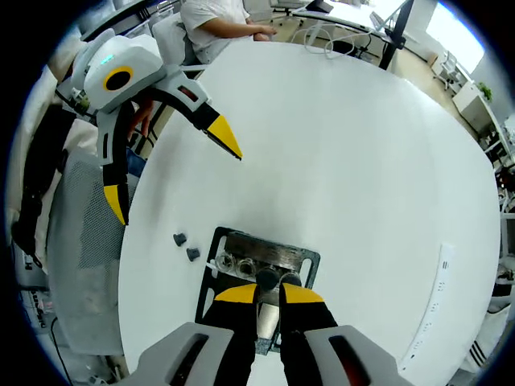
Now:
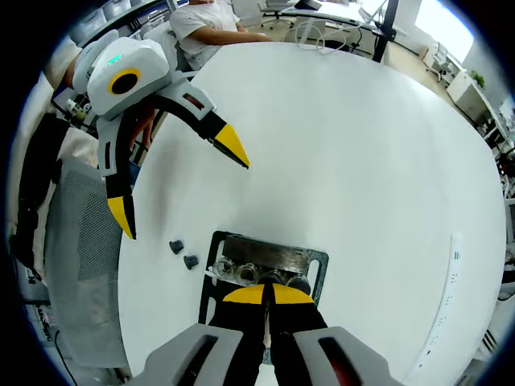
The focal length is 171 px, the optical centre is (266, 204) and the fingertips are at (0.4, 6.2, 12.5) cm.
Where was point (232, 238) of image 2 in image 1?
[233, 234]
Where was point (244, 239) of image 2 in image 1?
[244, 236]
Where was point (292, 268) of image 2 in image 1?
[286, 264]
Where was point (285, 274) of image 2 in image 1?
[279, 270]
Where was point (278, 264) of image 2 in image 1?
[273, 261]
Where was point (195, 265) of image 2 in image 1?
[197, 258]
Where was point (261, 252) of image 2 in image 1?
[259, 249]
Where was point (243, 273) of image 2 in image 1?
[242, 266]
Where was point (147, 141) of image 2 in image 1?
[145, 131]
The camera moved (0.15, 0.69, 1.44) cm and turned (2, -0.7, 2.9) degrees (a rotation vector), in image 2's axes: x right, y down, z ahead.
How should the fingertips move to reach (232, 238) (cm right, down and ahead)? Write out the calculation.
In image 1: (233, 234)
Lens distortion: small
With the camera's turn undone = (233, 234) rotated by (-2, 0.7, -2.9) degrees = (237, 242)
Disparity in x = 237 - 232 = 5 px, too small to triangulate
Depth ≈ 15.7 cm
Right of the camera = (x - centre x) * depth / focal length = (232 - 266) * 15.7 / 171 = -3.1 cm
Down from the camera = (y - centre y) * depth / focal length = (238 - 204) * 15.7 / 171 = 3.1 cm
From the fingertips = (right, down, depth) - fingertips = (-3.1, 3.1, 15.7) - (0.4, 6.2, 12.5) = (-3.5, -3.1, 3.2) cm
Between the fingers? no
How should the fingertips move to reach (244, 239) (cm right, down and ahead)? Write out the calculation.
In image 1: (244, 236)
Lens distortion: small
With the camera's turn undone = (244, 236) rotated by (-2, 0.7, -2.9) degrees = (248, 243)
Disparity in x = 248 - 244 = 4 px, too small to triangulate
Depth ≈ 15.8 cm
Right of the camera = (x - centre x) * depth / focal length = (244 - 266) * 15.8 / 171 = -2.0 cm
Down from the camera = (y - centre y) * depth / focal length = (239 - 204) * 15.8 / 171 = 3.2 cm
From the fingertips = (right, down, depth) - fingertips = (-2.0, 3.2, 15.8) - (0.4, 6.2, 12.5) = (-2.4, -3.0, 3.3) cm
Between the fingers? no
